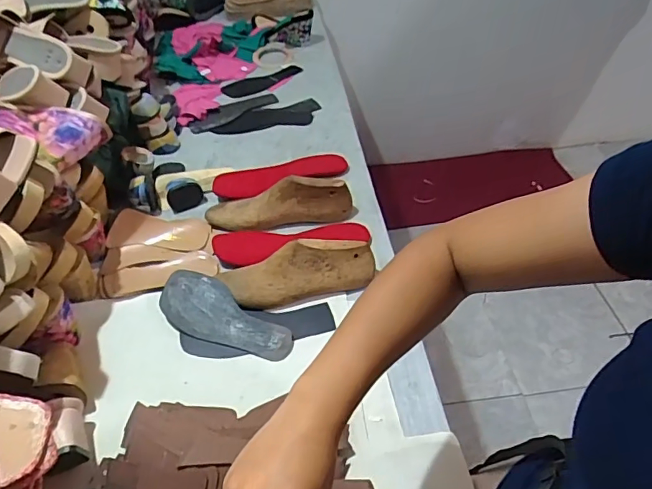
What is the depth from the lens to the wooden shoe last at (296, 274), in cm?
68.0
